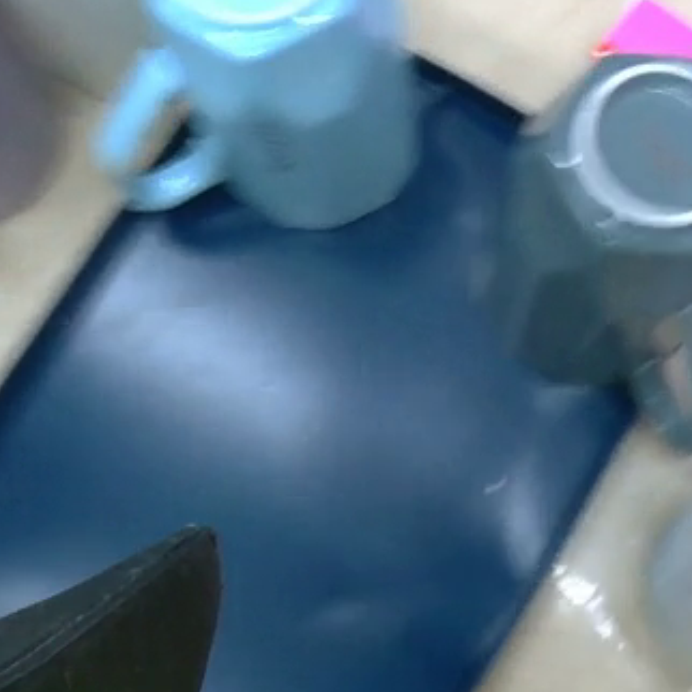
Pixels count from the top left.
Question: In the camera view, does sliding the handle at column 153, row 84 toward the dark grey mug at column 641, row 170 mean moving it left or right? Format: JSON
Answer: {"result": "right"}

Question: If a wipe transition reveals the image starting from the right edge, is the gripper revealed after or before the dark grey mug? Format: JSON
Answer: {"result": "after"}

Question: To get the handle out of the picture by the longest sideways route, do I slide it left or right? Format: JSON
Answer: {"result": "right"}

